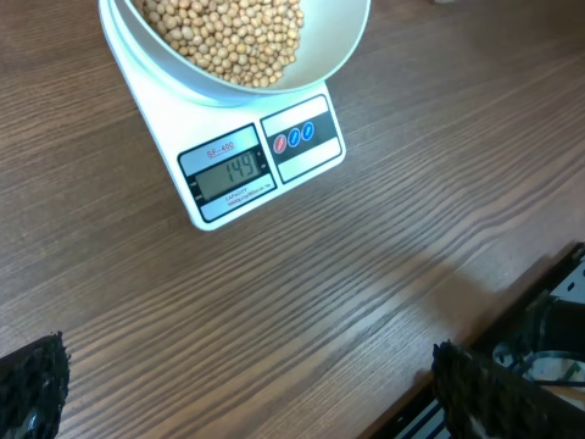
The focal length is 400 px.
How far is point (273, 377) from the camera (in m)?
0.333
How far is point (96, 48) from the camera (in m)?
0.279
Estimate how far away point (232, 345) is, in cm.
31.8
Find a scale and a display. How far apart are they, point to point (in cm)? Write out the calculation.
Scale: at (244, 148), depth: about 30.3 cm
Display: at (237, 171), depth: about 30.2 cm
Gap in the image plane: about 1.9 cm
Depth gap = 30.3 - 30.2 = 0.1 cm
Total distance = sqrt(gap in the image plane^2 + depth gap^2) = sqrt(1.9^2 + 0.1^2) = 1.9 cm
